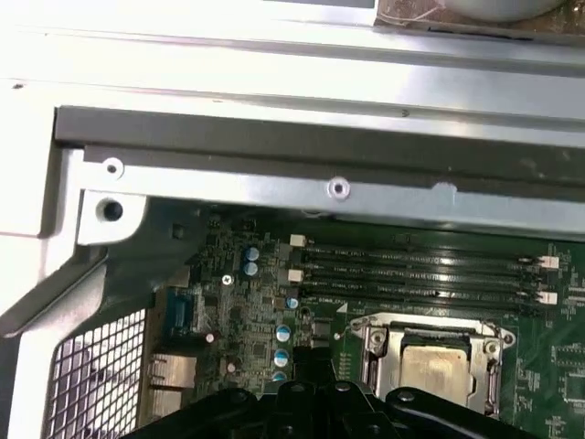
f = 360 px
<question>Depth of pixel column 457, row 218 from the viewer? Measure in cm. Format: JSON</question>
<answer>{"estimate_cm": 7.8}</answer>
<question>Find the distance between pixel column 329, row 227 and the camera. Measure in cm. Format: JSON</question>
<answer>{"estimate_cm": 22.6}</answer>
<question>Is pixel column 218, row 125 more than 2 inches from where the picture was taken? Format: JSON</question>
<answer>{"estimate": true}</answer>
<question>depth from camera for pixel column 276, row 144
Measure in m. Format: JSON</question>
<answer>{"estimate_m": 0.078}</answer>
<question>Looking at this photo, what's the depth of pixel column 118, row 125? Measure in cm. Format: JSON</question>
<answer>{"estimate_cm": 7.9}</answer>
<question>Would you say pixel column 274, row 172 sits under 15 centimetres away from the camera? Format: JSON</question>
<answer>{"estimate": true}</answer>
